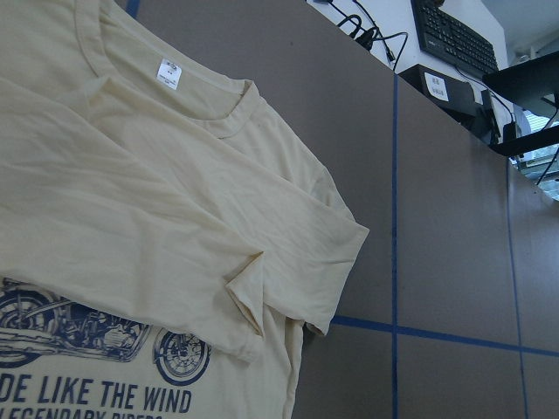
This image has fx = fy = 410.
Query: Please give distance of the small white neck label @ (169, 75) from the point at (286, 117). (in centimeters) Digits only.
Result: 14.5
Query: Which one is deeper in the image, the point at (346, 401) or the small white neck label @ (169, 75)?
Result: point at (346, 401)
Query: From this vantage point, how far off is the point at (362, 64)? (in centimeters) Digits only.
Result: 59.6
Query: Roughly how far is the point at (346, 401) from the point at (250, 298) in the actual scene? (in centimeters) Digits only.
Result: 17.9
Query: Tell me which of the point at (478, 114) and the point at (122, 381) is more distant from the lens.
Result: point at (478, 114)
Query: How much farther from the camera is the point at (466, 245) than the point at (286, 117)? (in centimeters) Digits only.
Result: 23.1
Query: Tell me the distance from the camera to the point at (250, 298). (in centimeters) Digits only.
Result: 37.5
